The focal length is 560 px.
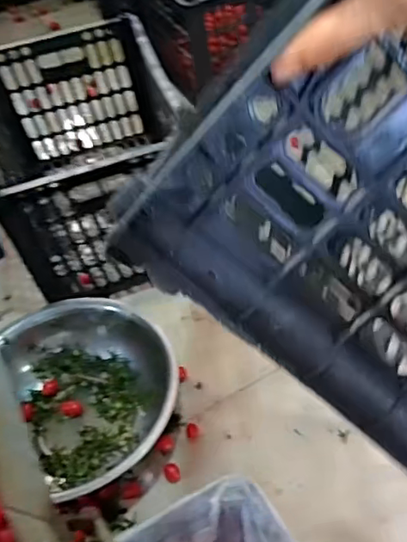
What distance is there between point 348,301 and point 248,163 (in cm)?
10.2

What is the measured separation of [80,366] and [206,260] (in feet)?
2.26

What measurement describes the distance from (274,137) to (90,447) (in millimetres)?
694

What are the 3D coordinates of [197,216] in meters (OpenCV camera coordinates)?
(-0.002, -0.029, 0.311)

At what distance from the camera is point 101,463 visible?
84.0 cm

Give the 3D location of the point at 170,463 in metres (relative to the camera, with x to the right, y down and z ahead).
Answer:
(-0.046, 0.285, 0.825)

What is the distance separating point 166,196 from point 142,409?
647 millimetres

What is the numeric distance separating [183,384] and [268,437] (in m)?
0.16

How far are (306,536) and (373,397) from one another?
1.591 feet

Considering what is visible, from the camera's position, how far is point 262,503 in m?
0.51

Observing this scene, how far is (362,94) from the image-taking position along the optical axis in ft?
0.92

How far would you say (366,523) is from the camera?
0.72 metres

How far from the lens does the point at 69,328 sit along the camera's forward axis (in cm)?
95.1

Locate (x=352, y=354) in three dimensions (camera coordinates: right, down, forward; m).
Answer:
(0.093, 0.053, 0.340)

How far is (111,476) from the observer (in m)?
0.74

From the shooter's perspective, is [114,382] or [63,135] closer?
[114,382]

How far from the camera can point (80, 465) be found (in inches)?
33.12

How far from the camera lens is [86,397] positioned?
0.93 meters

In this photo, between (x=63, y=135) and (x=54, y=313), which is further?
(x=63, y=135)

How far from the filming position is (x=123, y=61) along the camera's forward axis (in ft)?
3.97

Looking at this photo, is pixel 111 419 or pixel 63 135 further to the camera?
pixel 63 135
